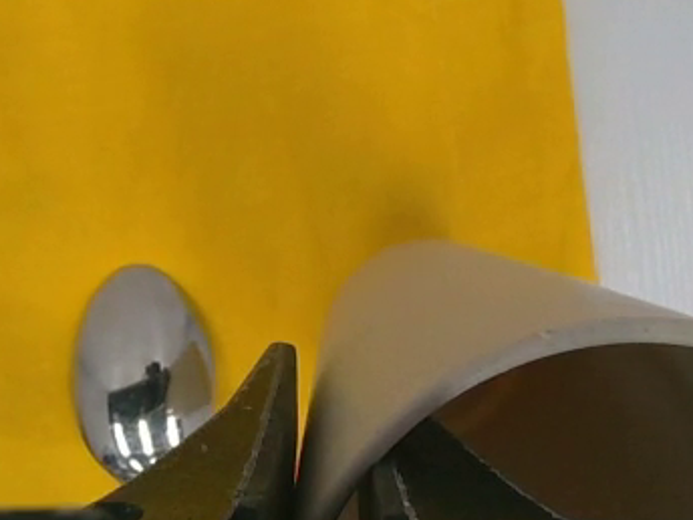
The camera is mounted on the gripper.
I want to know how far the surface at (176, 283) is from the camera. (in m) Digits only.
0.239
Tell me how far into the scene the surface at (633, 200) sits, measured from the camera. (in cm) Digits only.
26.3
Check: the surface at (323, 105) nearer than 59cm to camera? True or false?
true
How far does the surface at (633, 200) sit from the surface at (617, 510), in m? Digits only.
0.123
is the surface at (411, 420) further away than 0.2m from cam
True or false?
false
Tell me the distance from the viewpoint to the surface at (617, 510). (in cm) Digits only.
17.2
